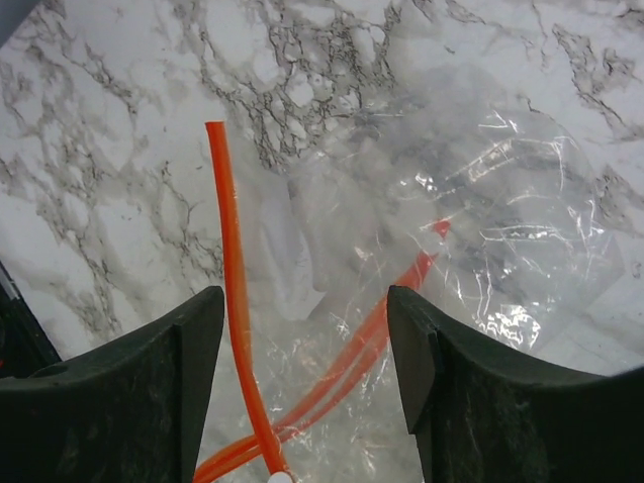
> Estimate the camera's range to point (353,141). Use centimetres. Roughly is fine. Tell me briefly.
34 centimeters from the camera.
> Is point (280,216) nearer to the camera than point (199,300), or the other way round? Tell me briefly.
Looks like point (199,300).
> Tell me the distance between the camera and point (252,110). Use centimetres. Roughly is fine. Tell me briefly.
Around 36 centimeters.
> how far point (472,18) from point (141,282)
Use centimetres. Roughly is fine. Tell me briefly.
Somewhere around 38 centimeters.
> I want to know how far point (472,18) is from the camera. Use centimetres. Roughly is fine. Tell me briefly.
32 centimeters.
> Give the depth of point (606,217) relative to the camera. Use centimetres. Roughly is fine. Tell me briefly.
29 centimeters from the camera.
> Let me check the distance from point (606,217) to point (353,141). Use centimetres. Roughly is fine. Tell me briefly.
Straight line: 20 centimeters.
